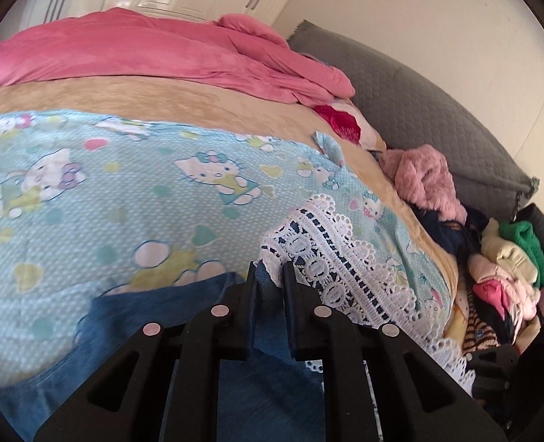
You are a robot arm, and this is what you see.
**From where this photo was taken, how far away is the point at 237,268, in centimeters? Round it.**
About 20 cm

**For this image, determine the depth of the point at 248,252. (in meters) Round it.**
About 0.22 m

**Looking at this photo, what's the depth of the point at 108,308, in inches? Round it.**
About 4 in

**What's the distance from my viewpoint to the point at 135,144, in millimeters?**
About 237 mm

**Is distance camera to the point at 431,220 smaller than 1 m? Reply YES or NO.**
YES

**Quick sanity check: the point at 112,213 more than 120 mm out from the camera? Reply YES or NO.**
YES

